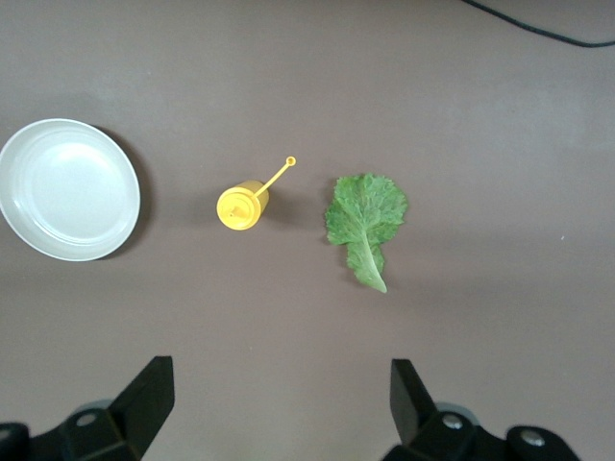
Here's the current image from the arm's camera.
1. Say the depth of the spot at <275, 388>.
Along the camera's viewing axis, the spot at <275, 388> is 0.609 meters out.
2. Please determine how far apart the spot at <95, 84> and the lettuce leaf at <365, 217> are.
The Euclidean distance from the spot at <95, 84> to the lettuce leaf at <365, 217> measures 0.418 meters.
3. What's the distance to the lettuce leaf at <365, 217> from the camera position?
The range from the camera to the lettuce leaf at <365, 217> is 0.531 meters.
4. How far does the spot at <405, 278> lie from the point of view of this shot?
The distance from the camera to the spot at <405, 278> is 0.574 meters.
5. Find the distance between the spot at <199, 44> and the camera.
The camera sees the spot at <199, 44> at a depth of 0.500 meters.
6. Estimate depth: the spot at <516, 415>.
The spot at <516, 415> has a depth from the camera of 0.627 meters.
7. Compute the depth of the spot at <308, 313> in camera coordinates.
Along the camera's viewing axis, the spot at <308, 313> is 0.583 meters out.
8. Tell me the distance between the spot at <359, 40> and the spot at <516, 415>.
Measured point to point, the spot at <359, 40> and the spot at <516, 415> are 0.651 meters apart.
